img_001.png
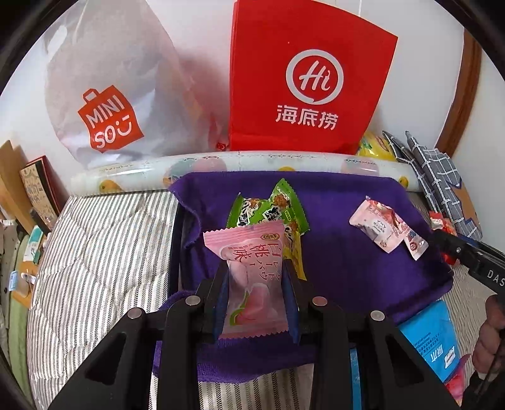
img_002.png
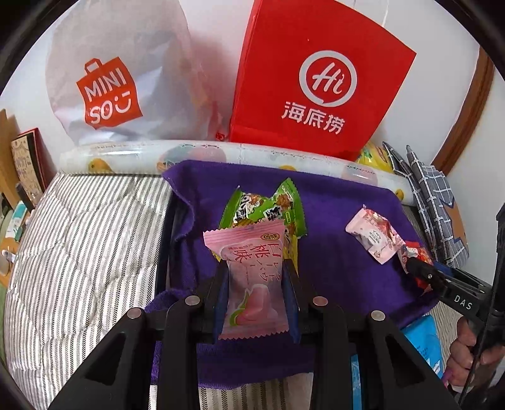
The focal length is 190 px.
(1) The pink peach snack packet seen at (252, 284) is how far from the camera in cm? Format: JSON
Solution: {"value_cm": 11}
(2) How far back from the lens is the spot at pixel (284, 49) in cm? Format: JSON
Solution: {"value_cm": 17}
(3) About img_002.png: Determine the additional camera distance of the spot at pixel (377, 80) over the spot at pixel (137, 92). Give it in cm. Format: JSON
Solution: {"value_cm": 3}
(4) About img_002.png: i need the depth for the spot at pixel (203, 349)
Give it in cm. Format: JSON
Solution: {"value_cm": 12}
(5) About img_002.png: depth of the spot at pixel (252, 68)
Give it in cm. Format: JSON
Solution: {"value_cm": 19}
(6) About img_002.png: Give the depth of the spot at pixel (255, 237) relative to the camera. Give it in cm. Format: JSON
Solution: {"value_cm": 12}
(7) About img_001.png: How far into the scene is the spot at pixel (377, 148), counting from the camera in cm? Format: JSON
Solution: {"value_cm": 33}
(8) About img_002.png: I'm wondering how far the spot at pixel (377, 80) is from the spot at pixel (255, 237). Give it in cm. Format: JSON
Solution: {"value_cm": 27}
